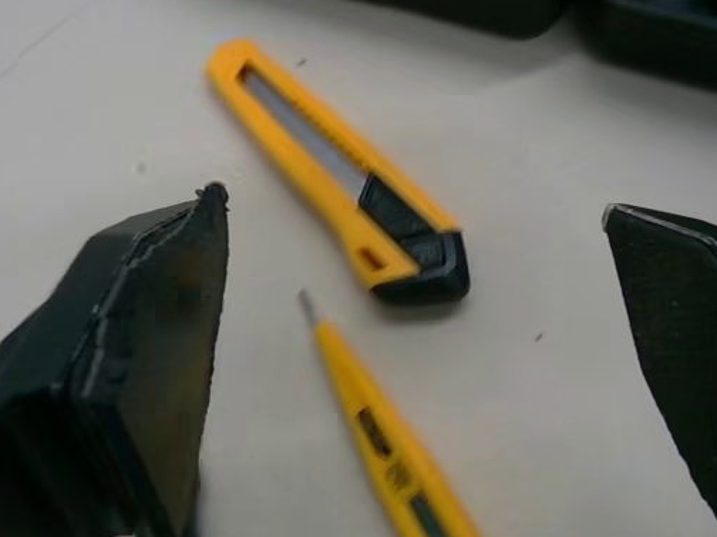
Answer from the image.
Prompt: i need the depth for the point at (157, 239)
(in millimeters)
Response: roughly 72 millimeters

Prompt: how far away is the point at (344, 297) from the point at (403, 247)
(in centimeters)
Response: roughly 2.7 centimeters

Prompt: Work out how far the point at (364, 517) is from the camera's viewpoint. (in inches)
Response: roughly 6.4 inches

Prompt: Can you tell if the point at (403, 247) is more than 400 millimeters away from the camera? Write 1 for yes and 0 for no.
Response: 0

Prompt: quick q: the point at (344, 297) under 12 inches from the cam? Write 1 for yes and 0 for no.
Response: 1

